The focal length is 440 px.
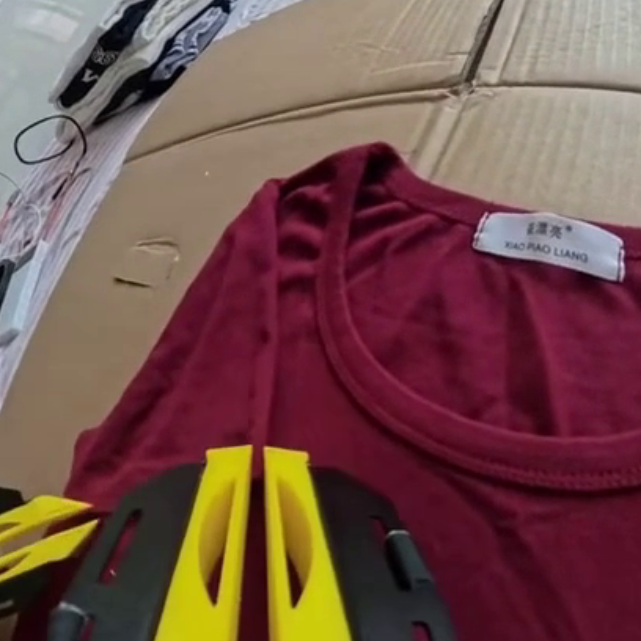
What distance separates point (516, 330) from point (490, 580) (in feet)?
0.450

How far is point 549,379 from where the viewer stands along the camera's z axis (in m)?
0.225

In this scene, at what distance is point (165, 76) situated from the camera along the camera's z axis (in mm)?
1018

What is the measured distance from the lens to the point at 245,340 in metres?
0.364

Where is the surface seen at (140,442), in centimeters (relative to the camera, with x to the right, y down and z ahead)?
(-16.5, 10.7, 37.4)

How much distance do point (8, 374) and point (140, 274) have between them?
477 millimetres

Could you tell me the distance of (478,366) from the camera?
25.1cm

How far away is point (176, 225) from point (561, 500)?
54.1 cm

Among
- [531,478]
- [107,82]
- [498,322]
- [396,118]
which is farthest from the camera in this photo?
[107,82]

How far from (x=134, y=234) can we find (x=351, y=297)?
46.0 centimetres

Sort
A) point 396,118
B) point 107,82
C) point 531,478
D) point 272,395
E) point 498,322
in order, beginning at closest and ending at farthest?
point 531,478 → point 498,322 → point 272,395 → point 396,118 → point 107,82

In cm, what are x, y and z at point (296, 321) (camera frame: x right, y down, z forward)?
(-1.8, 0.0, 34.9)

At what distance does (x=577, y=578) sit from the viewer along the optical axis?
0.167 meters

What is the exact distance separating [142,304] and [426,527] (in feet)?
1.458

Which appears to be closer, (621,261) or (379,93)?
(621,261)

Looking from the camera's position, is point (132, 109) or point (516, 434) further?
point (132, 109)

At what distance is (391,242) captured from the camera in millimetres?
335

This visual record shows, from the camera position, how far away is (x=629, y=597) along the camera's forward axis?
0.150 meters

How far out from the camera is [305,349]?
0.329 m

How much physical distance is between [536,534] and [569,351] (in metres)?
0.099

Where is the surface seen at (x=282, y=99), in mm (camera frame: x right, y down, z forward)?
(-41, -302, 583)

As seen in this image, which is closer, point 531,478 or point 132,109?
point 531,478

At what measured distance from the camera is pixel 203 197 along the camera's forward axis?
574mm
